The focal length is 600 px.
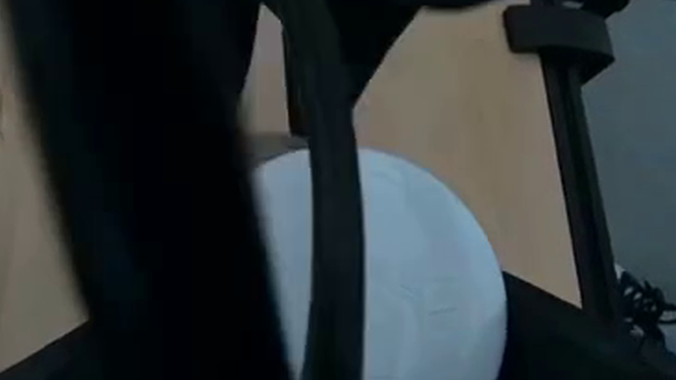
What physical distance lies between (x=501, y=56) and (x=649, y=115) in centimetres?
134.0

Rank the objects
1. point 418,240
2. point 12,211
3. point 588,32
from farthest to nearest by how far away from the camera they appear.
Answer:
point 588,32 > point 12,211 > point 418,240

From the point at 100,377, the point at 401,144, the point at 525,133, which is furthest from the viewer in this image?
the point at 525,133

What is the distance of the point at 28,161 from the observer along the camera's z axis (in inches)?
9.16

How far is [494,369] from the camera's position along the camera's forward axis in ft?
0.289

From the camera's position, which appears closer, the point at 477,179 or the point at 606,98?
the point at 477,179

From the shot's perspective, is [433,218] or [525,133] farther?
[525,133]

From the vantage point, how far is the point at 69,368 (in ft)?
0.209

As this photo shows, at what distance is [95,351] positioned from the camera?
6.8 cm

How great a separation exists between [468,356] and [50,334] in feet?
0.590

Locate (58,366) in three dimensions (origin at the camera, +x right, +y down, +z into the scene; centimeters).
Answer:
(-3.1, 2.0, 6.4)

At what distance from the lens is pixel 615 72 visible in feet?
4.961

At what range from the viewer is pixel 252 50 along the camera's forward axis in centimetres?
25.5

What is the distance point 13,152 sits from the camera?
0.762 ft

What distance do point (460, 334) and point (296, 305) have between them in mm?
24

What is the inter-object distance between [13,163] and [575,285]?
0.818ft

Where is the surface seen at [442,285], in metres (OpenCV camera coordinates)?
(0.015, 0.014, 0.088)

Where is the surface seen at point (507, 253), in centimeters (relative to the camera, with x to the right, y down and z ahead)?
(7.5, 2.9, 27.7)

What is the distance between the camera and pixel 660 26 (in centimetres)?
161.3

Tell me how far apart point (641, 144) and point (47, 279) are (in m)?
1.473

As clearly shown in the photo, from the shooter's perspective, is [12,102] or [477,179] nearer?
[12,102]

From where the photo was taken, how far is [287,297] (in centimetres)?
8.7

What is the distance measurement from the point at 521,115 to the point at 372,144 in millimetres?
83
